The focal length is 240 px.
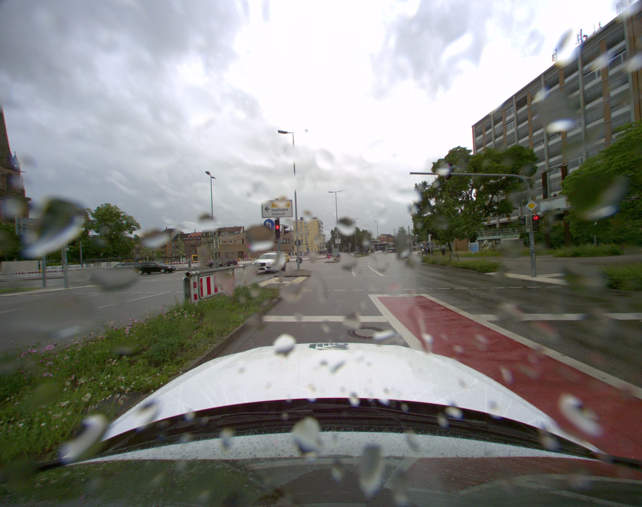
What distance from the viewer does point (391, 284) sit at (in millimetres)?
11170

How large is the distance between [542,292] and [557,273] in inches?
245

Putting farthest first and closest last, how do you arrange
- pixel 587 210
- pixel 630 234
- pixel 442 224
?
pixel 630 234, pixel 442 224, pixel 587 210

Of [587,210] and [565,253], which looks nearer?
[587,210]

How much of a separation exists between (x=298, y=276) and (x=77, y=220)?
98.9 metres

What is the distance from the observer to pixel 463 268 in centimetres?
1879

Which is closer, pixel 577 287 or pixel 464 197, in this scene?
pixel 577 287

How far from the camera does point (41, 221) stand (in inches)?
736

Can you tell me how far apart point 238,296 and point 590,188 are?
696 inches

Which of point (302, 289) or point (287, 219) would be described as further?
point (287, 219)

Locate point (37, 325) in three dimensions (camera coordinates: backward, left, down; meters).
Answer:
(-5.62, 6.74, 1.70)

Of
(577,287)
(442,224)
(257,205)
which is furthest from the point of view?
(442,224)

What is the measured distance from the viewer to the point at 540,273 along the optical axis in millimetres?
12915

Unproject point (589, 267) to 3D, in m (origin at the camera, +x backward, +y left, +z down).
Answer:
(-9.15, -10.04, 0.59)

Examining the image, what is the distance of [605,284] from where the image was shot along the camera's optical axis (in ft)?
27.7

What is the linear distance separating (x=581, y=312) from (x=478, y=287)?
4.28 meters

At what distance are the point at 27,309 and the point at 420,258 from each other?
1257 inches

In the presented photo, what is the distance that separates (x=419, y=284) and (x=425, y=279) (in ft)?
6.27

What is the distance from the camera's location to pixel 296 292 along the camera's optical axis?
31.0ft

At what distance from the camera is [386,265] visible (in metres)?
27.2

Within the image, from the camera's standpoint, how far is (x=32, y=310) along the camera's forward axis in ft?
24.9

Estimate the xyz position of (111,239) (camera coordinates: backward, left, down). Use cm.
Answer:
(-7838, 6973, -393)

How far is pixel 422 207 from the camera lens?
50089 mm
